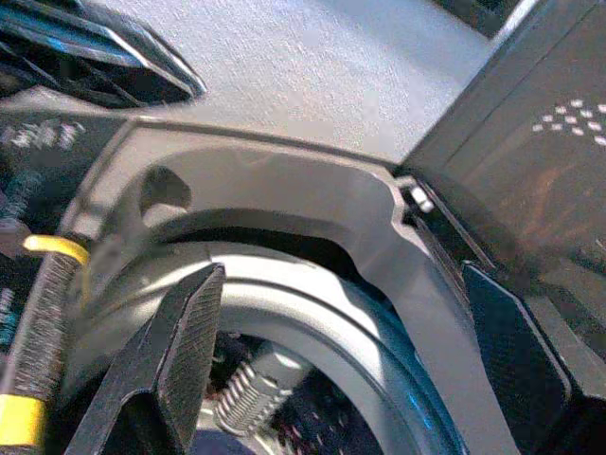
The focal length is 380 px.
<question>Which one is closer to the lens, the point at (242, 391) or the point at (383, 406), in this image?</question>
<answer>point at (383, 406)</answer>
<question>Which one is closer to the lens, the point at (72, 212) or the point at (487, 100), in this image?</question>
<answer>point at (72, 212)</answer>
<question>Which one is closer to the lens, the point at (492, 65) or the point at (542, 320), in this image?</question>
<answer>point at (542, 320)</answer>
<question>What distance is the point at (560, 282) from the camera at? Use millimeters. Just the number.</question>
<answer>274</answer>
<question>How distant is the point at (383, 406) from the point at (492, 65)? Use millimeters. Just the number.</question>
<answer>334</answer>
